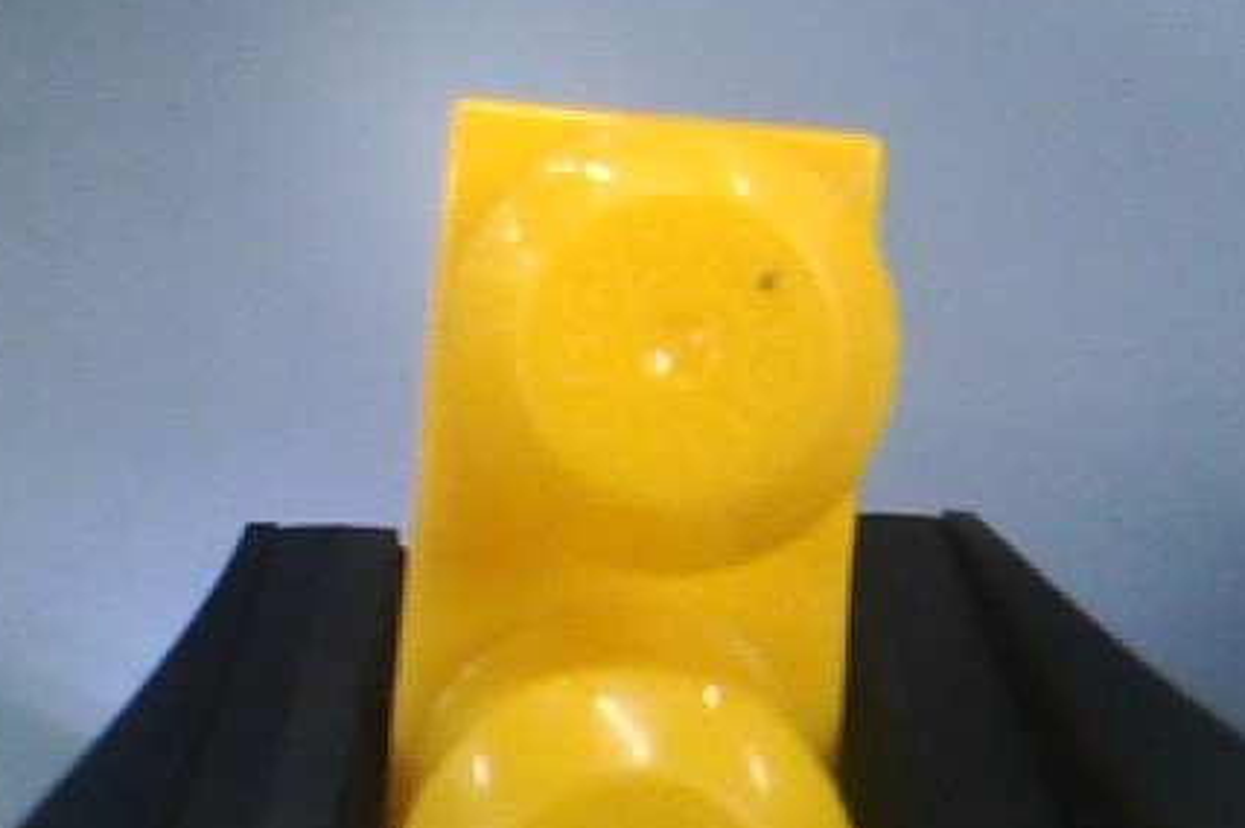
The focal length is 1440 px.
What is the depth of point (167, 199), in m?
1.165
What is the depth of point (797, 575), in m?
0.102
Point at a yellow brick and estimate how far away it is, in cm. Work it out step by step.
Pixel: (654, 435)
Edge pixels: (414, 542), (848, 567)
Size in pixels = √((848 - 414)² + (567 - 542)²) = 435 px
Physical size ≈ 3.1 cm
Distance = focal length × physical size / size in pixels = 1440 × 3.1 / 435 = 10.3 cm
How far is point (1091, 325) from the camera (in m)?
1.176
